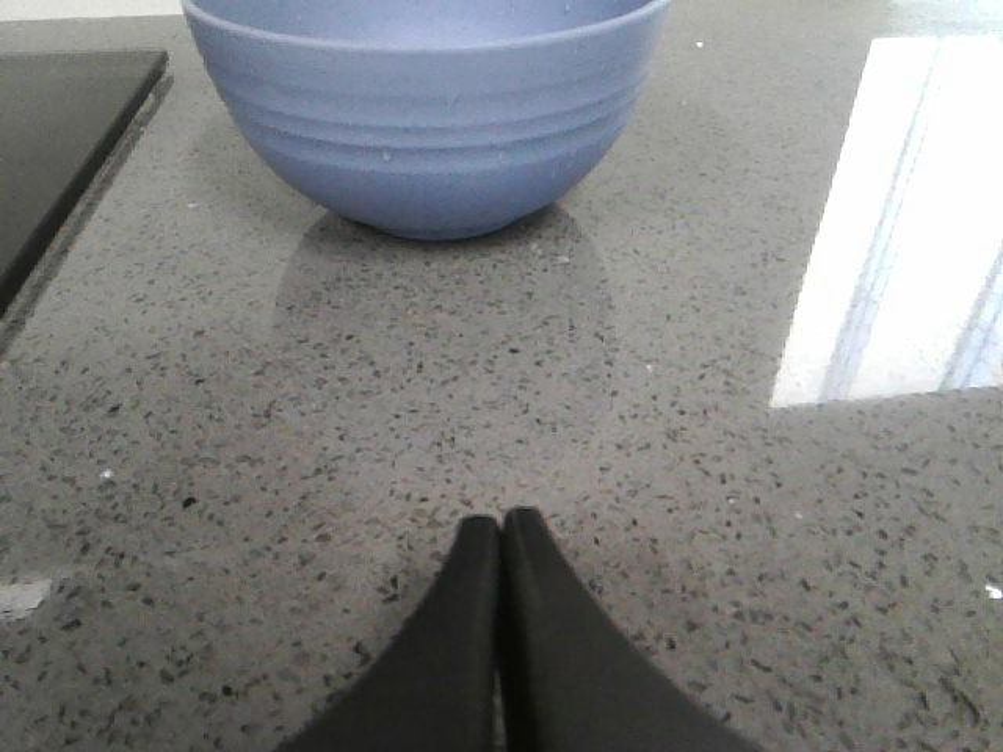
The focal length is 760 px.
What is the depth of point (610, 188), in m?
0.295
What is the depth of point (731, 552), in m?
0.158
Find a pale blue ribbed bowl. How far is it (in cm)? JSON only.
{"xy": [423, 110], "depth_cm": 19.5}
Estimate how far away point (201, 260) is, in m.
0.250
